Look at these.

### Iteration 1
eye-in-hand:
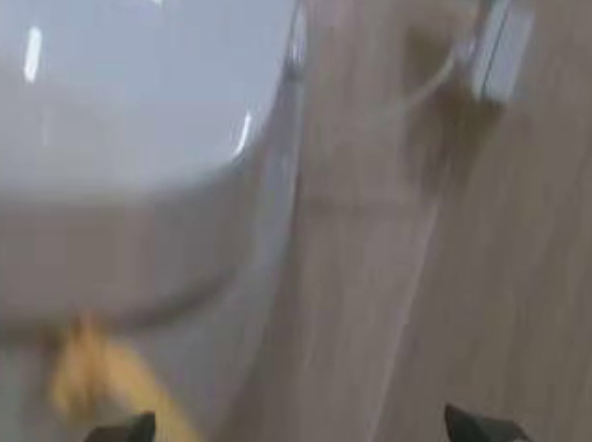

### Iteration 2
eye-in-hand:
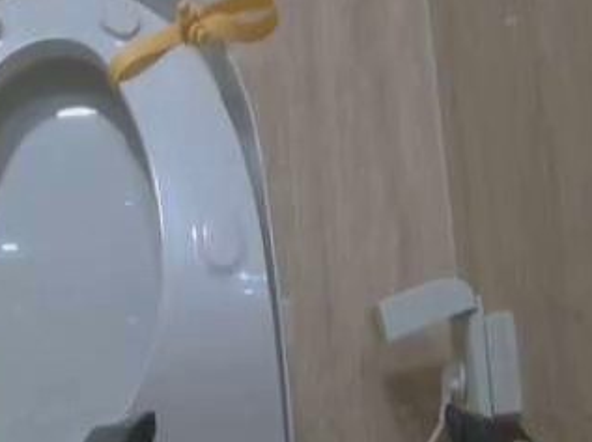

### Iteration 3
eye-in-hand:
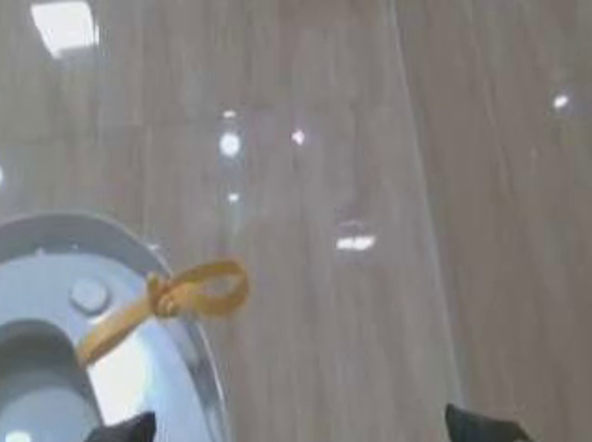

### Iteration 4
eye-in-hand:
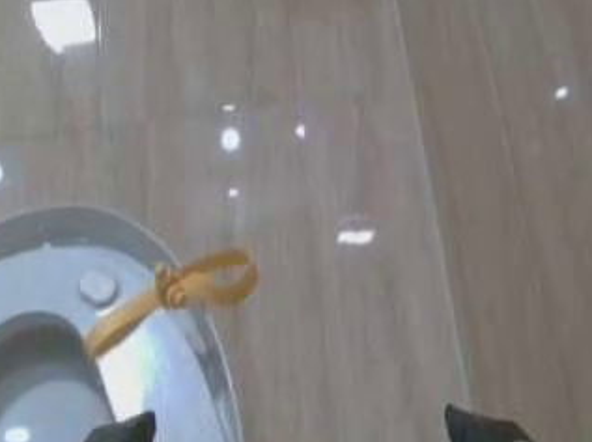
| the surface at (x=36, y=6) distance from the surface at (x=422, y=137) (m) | 0.626 |
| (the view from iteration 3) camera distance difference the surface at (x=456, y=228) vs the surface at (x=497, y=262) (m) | 0.125 |
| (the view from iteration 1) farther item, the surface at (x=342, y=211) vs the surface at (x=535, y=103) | surface at (x=342, y=211) |
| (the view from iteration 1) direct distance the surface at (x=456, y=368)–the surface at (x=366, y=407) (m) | 0.203 |
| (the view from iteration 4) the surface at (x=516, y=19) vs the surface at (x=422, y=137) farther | surface at (x=422, y=137) |
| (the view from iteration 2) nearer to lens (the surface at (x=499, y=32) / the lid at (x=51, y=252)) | lid at (x=51, y=252) |
